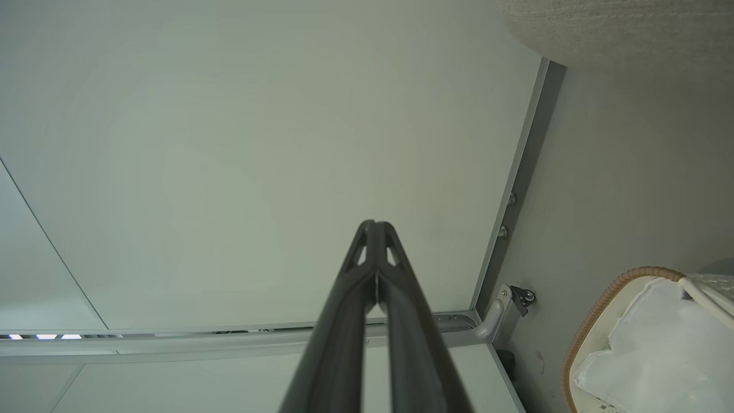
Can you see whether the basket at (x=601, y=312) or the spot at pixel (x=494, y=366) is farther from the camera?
The spot at pixel (x=494, y=366)
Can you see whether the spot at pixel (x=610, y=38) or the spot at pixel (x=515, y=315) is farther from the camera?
The spot at pixel (x=515, y=315)
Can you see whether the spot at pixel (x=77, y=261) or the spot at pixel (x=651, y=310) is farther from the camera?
The spot at pixel (x=77, y=261)
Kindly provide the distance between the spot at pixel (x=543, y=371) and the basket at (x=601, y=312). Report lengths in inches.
17.1 inches
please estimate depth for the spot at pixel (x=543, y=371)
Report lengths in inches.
27.0 inches
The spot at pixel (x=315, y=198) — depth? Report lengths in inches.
26.7 inches
